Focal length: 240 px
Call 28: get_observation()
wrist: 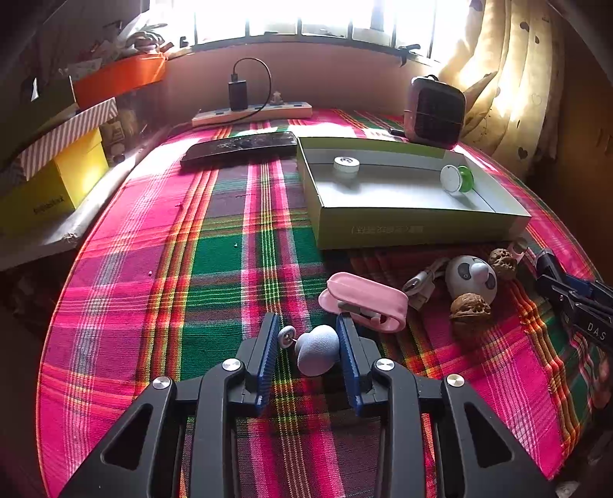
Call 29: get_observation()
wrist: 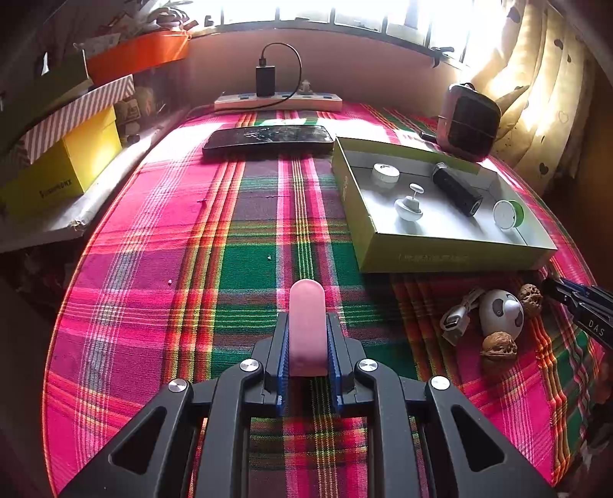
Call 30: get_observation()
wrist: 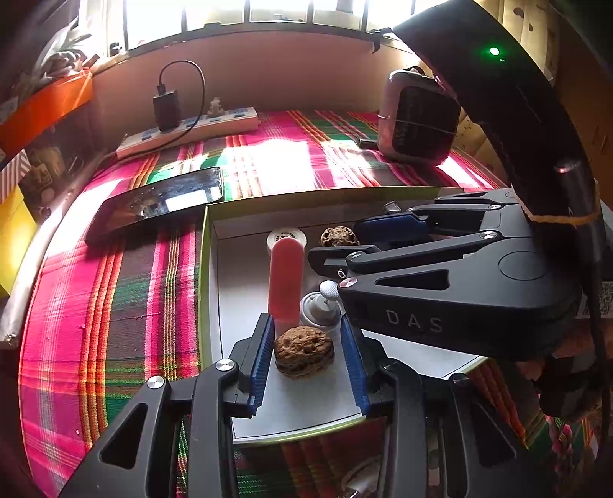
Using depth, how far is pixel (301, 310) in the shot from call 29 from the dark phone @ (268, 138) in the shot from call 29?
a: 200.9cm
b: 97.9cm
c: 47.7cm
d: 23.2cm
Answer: d: 23.2cm
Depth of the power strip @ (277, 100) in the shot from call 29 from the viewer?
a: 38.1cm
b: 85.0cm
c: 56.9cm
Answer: a: 38.1cm
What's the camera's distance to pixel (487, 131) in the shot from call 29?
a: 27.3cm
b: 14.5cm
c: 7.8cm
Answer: a: 27.3cm
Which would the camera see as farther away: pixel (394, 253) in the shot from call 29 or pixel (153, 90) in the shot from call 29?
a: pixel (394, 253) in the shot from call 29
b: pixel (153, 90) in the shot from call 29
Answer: b: pixel (153, 90) in the shot from call 29
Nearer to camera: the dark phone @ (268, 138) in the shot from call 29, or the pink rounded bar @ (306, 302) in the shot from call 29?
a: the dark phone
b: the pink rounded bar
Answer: b: the pink rounded bar
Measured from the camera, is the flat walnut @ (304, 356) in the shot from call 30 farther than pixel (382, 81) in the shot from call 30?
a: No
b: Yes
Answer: a: No
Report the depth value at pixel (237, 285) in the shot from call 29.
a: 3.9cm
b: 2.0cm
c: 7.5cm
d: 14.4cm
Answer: d: 14.4cm
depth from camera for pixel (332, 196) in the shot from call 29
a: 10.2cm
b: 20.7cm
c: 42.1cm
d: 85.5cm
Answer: b: 20.7cm
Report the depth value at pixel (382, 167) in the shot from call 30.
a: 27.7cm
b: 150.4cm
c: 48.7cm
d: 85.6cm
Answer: a: 27.7cm
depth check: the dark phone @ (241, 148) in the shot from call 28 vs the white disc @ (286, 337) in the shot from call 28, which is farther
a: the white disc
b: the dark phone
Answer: b: the dark phone
